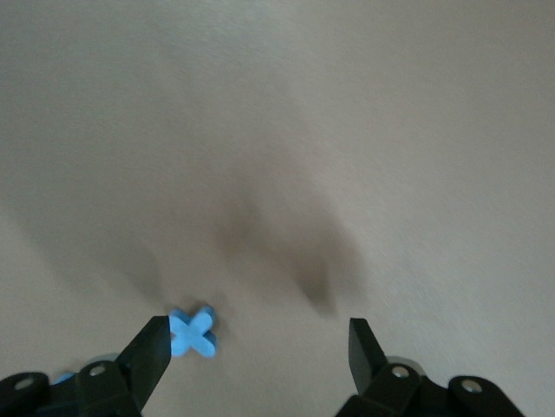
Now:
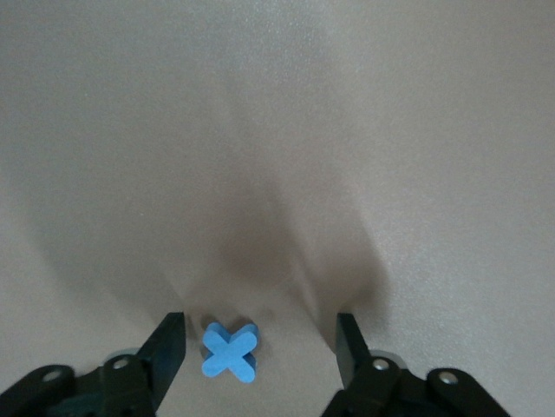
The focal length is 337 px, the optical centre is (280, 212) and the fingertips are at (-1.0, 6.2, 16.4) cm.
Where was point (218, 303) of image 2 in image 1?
[178, 291]
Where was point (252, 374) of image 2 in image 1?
[213, 350]
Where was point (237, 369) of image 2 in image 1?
[199, 347]
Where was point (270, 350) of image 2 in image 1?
[227, 327]
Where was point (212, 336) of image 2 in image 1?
[173, 321]
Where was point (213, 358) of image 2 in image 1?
[177, 339]
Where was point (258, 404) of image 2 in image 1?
[224, 375]
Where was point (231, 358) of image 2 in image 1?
[192, 338]
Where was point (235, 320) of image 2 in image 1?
[193, 304]
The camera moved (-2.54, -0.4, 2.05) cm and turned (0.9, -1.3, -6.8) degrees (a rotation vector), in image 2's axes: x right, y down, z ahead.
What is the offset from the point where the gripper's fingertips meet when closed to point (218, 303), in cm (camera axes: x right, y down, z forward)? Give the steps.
Same point in image 1: (178, 291)
Lens distortion: small
Without the rotation = (178, 291) rotated by (-0.9, 1.3, 6.8) degrees = (177, 284)
Disparity in x = 177 - 218 = -41 px
Pixels from centre = 177 - 280 = -103 px
Depth = (focal length * move right - pixels from centre * move ahead) / disparity = (337 * (-2.54) - (-103) * 2.05) / (-41) = (-855.98 - (-211.15)) / (-41) = -644.83 / (-41) = 15.7 cm
Right of the camera = (x - centre x) * depth / focal length = (218 - 280) * 15.7 / 337 = -2.9 cm
Down from the camera = (y - centre y) * depth / focal length = (303 - 212) * 15.7 / 337 = 4.2 cm
From the fingertips = (right, down, depth) - fingertips = (-2.9, 4.2, 15.7) - (-1.0, 6.2, 16.4) = (-1.9, -2.0, -0.7) cm
If I closed now, would that point be between the fingertips? no
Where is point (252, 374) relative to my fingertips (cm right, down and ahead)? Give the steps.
Same point in image 1: (213, 350)
Lens distortion: small
Without the rotation = (213, 350) rotated by (-0.9, 1.3, 6.8) degrees = (204, 347)
Disparity in x = 204 - 252 = -48 px
Pixels from centre = 204 - 280 = -76 px
Depth = (focal length * move right - pixels from centre * move ahead) / disparity = (337 * (-2.54) - (-76) * 2.05) / (-48) = (-855.98 - (-155.8)) / (-48) = -700.18 / (-48) = 14.6 cm
Right of the camera = (x - centre x) * depth / focal length = (252 - 280) * 14.6 / 337 = -1.2 cm
Down from the camera = (y - centre y) * depth / focal length = (374 - 212) * 14.6 / 337 = 7.0 cm
From the fingertips = (right, down, depth) - fingertips = (-1.2, 7.0, 14.6) - (-1.0, 6.2, 16.4) = (-0.2, 0.8, -1.8) cm
If I closed now, would that point be between the fingertips? yes
